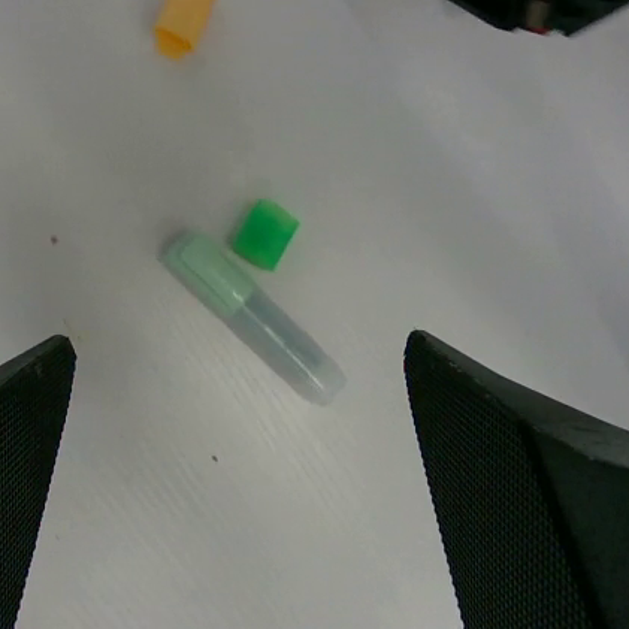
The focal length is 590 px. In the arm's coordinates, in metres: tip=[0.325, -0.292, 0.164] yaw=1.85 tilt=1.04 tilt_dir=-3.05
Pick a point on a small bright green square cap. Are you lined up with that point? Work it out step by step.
Small bright green square cap: pixel (268, 229)
Going straight down, the gripper lands at: (148, 348)
Gap right in the image ≈ 0.059 m
Gap up in the image ≈ 0.062 m
Image right, in the arm's axes = (cos(yaw), sin(yaw)) = (cos(1.85), sin(1.85)) = (-0.276, 0.961)
Image up, in the arm's axes = (-sin(yaw), cos(yaw)) = (-0.961, -0.276)
Move = gap right * image right + gap up * image up = 0.059 * (-0.276, 0.961) + 0.062 * (-0.961, -0.276) = (-0.076, 0.040) m
Goal = tip + move = (0.325, -0.292) + (-0.076, 0.040) = (0.249, -0.252) m
Length of the move = sqrt((-0.076)^2 + 0.040^2) = 0.086 m
Lined up (within 0.02 m)? 0.086 >= 0.02, so no
